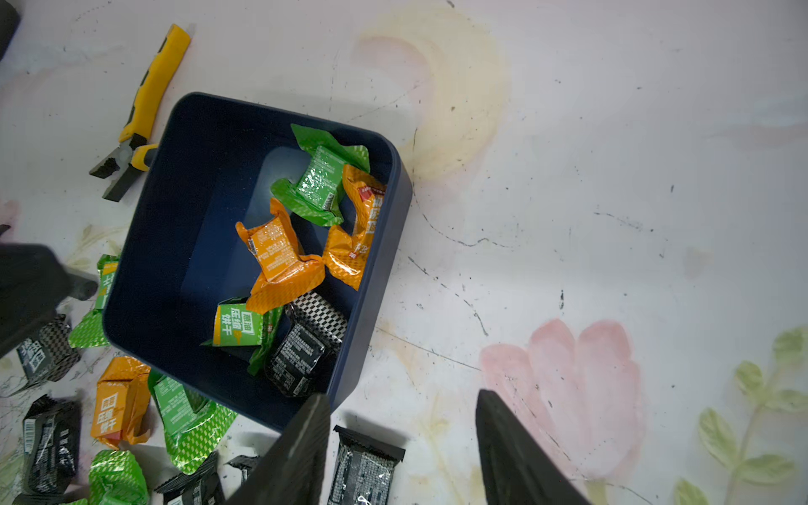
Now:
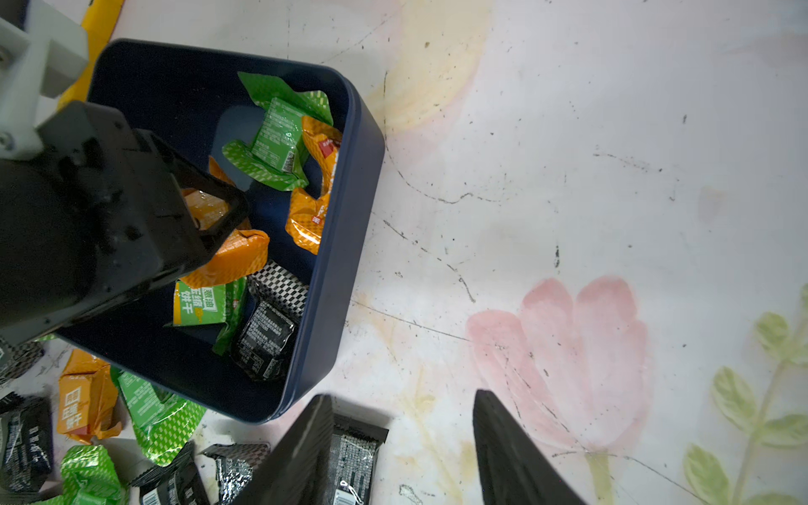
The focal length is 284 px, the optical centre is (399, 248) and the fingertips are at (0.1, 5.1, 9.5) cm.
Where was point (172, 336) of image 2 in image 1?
[208, 352]
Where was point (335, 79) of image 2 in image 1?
[377, 139]
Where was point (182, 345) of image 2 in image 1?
[219, 360]
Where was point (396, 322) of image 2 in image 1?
[416, 349]
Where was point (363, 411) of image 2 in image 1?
[382, 431]
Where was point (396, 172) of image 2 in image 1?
[421, 215]
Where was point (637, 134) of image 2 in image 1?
[632, 198]
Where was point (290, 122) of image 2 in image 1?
[332, 168]
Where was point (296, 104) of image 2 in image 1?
[338, 152]
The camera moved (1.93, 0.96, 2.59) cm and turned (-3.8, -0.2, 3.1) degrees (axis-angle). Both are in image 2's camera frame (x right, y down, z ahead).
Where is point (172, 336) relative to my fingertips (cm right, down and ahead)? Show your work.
In image 1: (208, 352)
Lens distortion: small
With the camera's turn undone = (208, 352) rotated by (3.8, 0.2, -3.1) degrees = (219, 341)
Disparity in x = 219 - 172 = 47 px
Pixels from centre = 219 - 399 = -180 px
Depth = (focal length · move right - pixels from centre · move ahead) / disparity = (284 · 1.93 - (-180) · 2.59) / 47 = (548.12 - (-466.2)) / 47 = 1014.32 / 47 = 21.6 cm
Right of the camera ≈ -17.3 cm
Down from the camera ≈ 6.3 cm
Offset = (right, down, depth) - fingertips = (-17.3, 6.3, 21.6) - (0.1, 5.1, 9.5) = (-17.4, 1.2, 12.1) cm
Is that point where the fingertips would close? no
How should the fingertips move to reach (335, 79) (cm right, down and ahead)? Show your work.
In image 1: (377, 139)
Lens distortion: small
With the camera's turn undone = (377, 139) rotated by (3.8, 0.2, -3.1) degrees = (371, 118)
Disparity in y = 118 - 79 = 39 px
Pixels from centre = 118 - 248 = -130 px
Depth = (focal length · move down - pixels from centre · move ahead) / disparity = (284 · 0.96 - (-130) · 2.59) / 39 = (272.64 - (-336.7)) / 39 = 609.34 / 39 = 15.6 cm
Right of the camera ≈ -3.5 cm
Down from the camera ≈ -8.6 cm
Offset = (right, down, depth) - fingertips = (-3.5, -8.6, 15.6) - (0.1, 5.1, 9.5) = (-3.6, -13.7, 6.1) cm
Is that point where the fingertips would close? no
